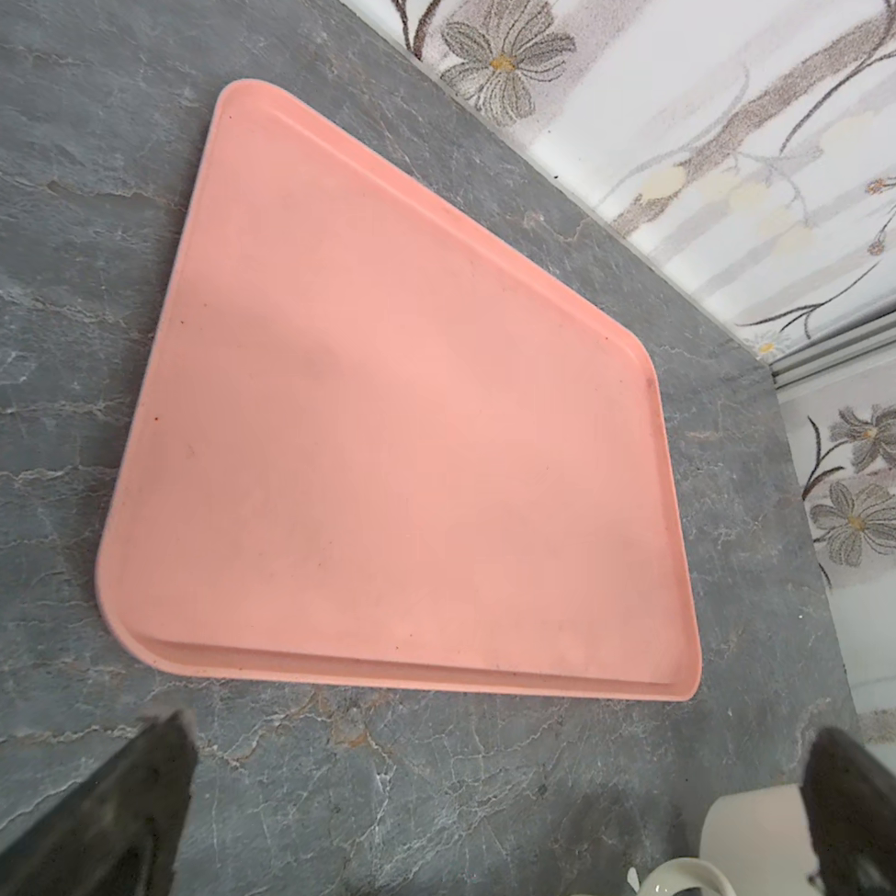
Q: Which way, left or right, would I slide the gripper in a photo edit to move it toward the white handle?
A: Right
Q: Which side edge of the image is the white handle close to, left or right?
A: Right
